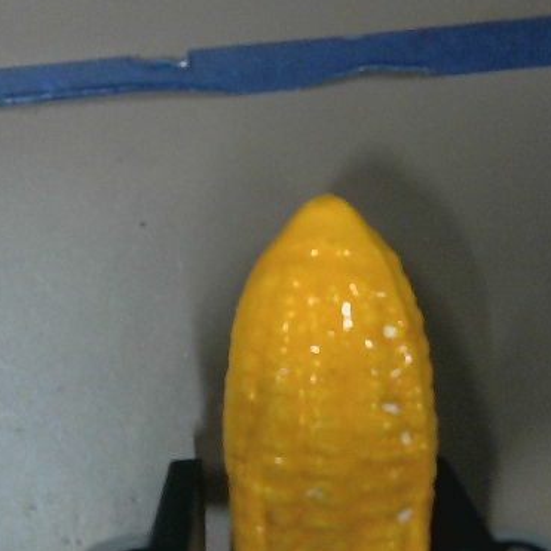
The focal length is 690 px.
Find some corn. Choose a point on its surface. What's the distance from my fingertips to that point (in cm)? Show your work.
Where the fingertips would meet: at (306, 502), depth ≈ 16.0 cm
Corn: at (328, 389), depth ≈ 11.4 cm
Forward = object depth - fingertip depth = 11.4 - 16.0 = -4.6 cm
Right of the fingertips ≈ 0.1 cm
Down from the fingertips ≈ -3.6 cm
Distance = sqrt(forward^2 + right^2 + down^2) = sqrt((-4.6)^2 + 0.1^2 + (-3.6)^2) = 5.8 cm
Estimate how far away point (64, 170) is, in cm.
14.5
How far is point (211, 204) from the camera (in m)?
0.145
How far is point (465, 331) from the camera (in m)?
0.148
